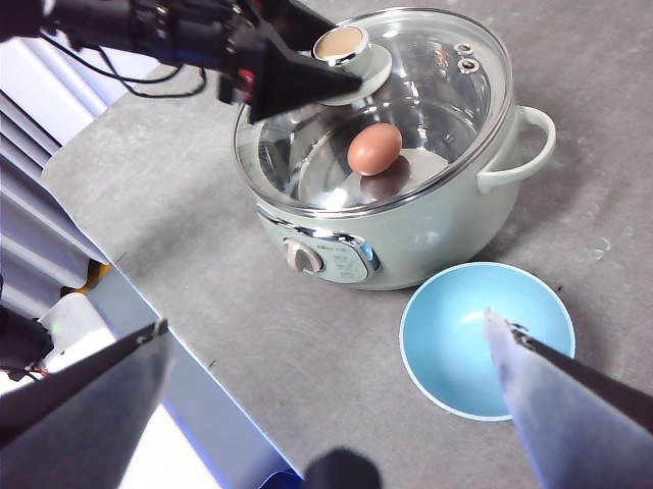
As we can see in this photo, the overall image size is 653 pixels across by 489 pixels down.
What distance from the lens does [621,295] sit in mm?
375

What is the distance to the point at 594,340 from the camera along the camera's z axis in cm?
36.4

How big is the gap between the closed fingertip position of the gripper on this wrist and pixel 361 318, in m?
0.309

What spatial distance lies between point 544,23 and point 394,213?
0.418m

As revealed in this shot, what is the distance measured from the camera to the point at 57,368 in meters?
0.524

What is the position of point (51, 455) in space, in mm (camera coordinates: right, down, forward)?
(-50, 38, 81)

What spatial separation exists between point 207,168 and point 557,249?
0.449 m

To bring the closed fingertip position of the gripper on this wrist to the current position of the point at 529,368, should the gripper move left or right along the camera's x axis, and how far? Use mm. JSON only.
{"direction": "right", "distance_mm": 47}

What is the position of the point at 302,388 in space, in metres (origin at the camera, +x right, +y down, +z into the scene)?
(-0.029, 0.132, 0.417)

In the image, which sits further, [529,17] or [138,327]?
[529,17]

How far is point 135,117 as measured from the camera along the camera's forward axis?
769 mm

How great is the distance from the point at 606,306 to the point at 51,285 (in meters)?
1.775

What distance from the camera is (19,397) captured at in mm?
84

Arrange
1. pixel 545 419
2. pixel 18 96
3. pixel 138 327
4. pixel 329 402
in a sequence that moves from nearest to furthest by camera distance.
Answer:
pixel 545 419, pixel 329 402, pixel 138 327, pixel 18 96

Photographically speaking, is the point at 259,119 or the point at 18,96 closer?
the point at 259,119

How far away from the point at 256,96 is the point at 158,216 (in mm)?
329

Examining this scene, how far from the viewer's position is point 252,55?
1.050 feet

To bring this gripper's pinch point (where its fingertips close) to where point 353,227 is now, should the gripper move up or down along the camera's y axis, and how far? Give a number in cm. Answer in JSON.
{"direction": "up", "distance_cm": 3.7}

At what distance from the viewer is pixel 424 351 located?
1.213ft

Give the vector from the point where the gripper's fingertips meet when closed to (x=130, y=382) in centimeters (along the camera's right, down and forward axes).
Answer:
(-4.6, 0.6, -2.9)

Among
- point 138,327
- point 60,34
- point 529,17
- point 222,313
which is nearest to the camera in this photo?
point 60,34

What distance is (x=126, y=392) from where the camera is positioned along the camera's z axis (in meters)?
0.103

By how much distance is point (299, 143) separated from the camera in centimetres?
48.3

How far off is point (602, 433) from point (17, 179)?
1758mm

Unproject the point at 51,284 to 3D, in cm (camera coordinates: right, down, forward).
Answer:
(-101.0, 14.9, 165.0)

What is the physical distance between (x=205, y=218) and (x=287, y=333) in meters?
0.211
